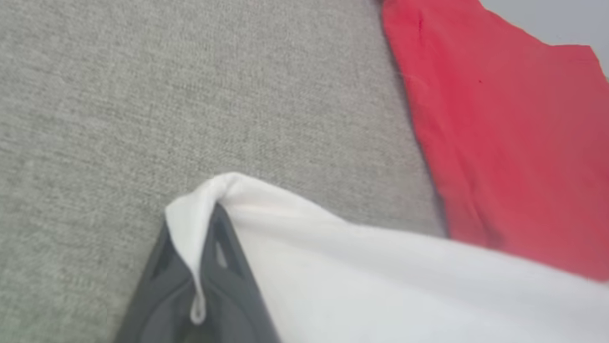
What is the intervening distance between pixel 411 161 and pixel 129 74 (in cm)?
10.6

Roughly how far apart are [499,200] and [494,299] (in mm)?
46

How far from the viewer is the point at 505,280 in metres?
0.136

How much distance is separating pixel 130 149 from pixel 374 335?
0.272 ft

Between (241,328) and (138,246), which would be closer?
(241,328)

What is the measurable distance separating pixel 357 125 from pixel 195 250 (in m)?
0.096

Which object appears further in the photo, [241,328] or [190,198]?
[190,198]

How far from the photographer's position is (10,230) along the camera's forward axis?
0.259ft

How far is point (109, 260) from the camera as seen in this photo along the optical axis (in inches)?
3.43

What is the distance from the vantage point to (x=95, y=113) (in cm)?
10.7

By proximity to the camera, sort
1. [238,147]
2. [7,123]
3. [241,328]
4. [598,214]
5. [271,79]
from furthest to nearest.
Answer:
[598,214]
[271,79]
[238,147]
[7,123]
[241,328]

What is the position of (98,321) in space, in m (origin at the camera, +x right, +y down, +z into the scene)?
(-0.043, 0.032, 0.079)

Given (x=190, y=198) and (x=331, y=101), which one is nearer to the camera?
(x=190, y=198)

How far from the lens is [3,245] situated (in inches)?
3.02

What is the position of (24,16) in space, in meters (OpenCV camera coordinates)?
(-0.088, -0.050, 0.115)

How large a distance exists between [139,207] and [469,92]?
172mm

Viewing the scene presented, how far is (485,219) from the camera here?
0.520 ft

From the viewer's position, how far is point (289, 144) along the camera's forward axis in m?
0.138

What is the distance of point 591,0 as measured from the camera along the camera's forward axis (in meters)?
0.634

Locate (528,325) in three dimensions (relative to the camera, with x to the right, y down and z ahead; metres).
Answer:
(0.064, 0.045, 0.131)

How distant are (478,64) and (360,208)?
0.150 metres

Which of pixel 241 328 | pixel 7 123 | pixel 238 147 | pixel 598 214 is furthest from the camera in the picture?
pixel 598 214

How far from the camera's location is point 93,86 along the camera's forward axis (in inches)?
4.40
